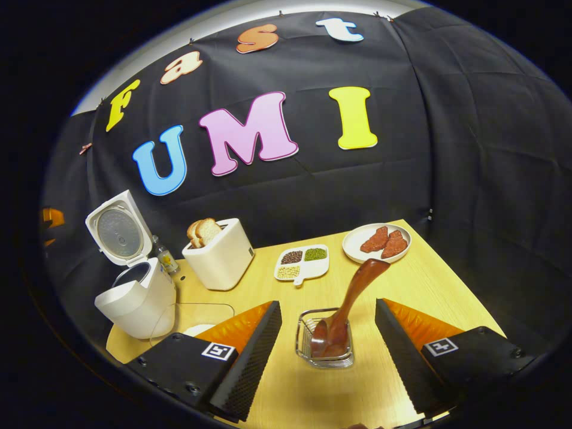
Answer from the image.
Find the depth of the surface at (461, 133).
It's about 435 millimetres away.
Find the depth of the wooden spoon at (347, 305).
It's about 211 millimetres away.
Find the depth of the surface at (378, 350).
It's about 211 millimetres away.
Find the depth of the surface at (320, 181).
It's about 723 millimetres away.
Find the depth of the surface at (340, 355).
It's about 175 millimetres away.
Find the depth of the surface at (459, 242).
It's about 570 millimetres away.
